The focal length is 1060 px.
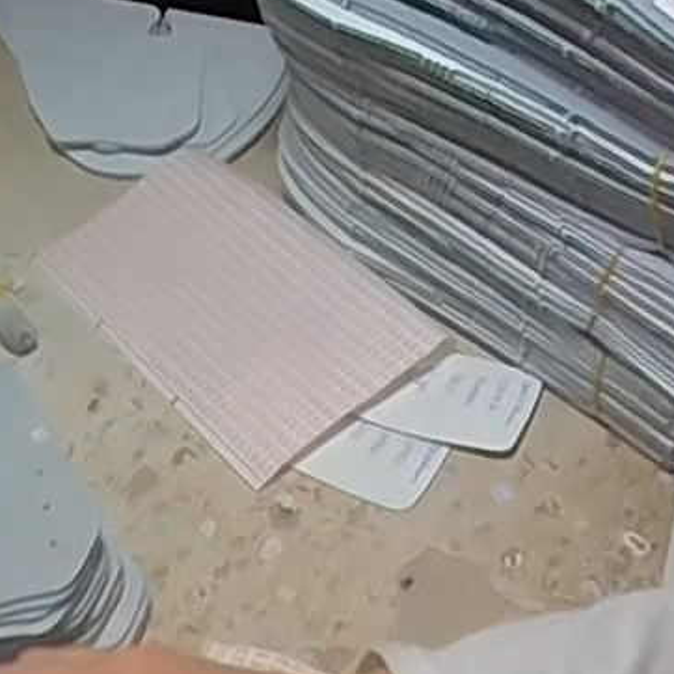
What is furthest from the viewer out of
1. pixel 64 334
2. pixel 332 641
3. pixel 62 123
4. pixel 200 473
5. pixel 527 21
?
pixel 62 123

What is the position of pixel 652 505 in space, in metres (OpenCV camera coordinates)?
(0.128, 0.069, 0.430)

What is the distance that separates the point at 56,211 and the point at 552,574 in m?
0.340

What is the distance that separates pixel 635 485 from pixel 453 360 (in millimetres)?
100

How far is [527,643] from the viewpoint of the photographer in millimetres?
309

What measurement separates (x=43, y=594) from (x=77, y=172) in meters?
0.303

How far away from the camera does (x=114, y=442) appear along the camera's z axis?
1.568ft

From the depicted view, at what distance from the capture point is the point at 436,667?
0.982ft

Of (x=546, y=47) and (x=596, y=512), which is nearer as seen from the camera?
(x=546, y=47)

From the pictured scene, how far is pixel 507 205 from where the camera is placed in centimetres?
42.4

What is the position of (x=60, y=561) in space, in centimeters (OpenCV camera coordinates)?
(-9.7, 7.8, 38.4)

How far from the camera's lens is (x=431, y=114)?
424 mm

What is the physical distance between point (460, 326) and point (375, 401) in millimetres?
60

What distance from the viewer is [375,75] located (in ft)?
1.401

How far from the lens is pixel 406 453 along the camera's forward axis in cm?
45.7

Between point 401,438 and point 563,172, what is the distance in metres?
0.140

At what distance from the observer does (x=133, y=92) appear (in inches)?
25.58

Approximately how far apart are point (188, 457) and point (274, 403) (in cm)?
4.4

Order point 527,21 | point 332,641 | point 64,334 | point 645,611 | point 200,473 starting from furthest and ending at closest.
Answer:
point 64,334, point 200,473, point 332,641, point 527,21, point 645,611

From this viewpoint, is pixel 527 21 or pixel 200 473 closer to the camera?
pixel 527 21

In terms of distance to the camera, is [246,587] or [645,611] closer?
[645,611]

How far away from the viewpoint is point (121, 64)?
2.232 ft

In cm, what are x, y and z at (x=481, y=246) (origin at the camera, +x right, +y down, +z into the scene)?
(6.3, -3.9, 45.7)
